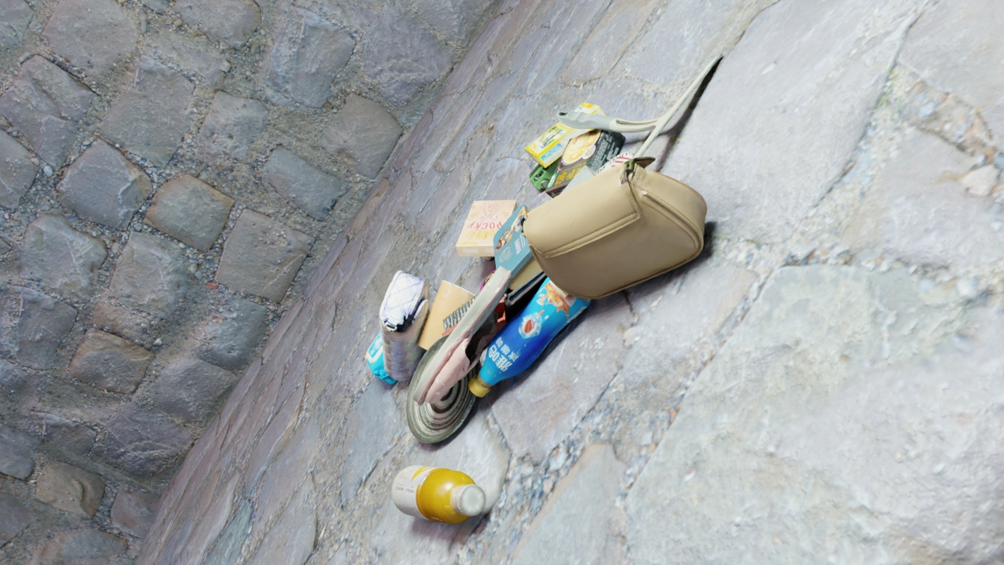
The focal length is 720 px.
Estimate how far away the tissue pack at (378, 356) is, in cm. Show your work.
Edges: (376, 335), (394, 384)
Physical size ≈ 10.5 cm
Size in pixels = √((394 - 376)² + (384 - 335)²) = 52 px
Depth = focal length × physical size / size in pixels = 720 × 10.5 / 52 = 145.4 cm
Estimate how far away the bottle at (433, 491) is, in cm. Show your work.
Edges: (391, 489), (486, 500)
Physical size ≈ 12.4 cm
Size in pixels = √((486 - 391)² + (500 - 489)²) = 96 px
Depth = focal length × physical size / size in pixels = 720 × 12.4 / 96 = 93.0 cm
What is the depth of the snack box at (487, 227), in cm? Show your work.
Edges: (458, 255), (515, 201)
Physical size ≈ 14.4 cm
Size in pixels = √((515 - 458)² + (255 - 201)²) = 79 px
Depth = focal length × physical size / size in pixels = 720 × 14.4 / 79 = 131.2 cm
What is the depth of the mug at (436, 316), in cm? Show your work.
Edges: (454, 283), (425, 350)
Physical size ≈ 12.6 cm
Size in pixels = √((454 - 425)² + (350 - 283)²) = 73 px
Depth = focal length × physical size / size in pixels = 720 × 12.6 / 73 = 124.3 cm
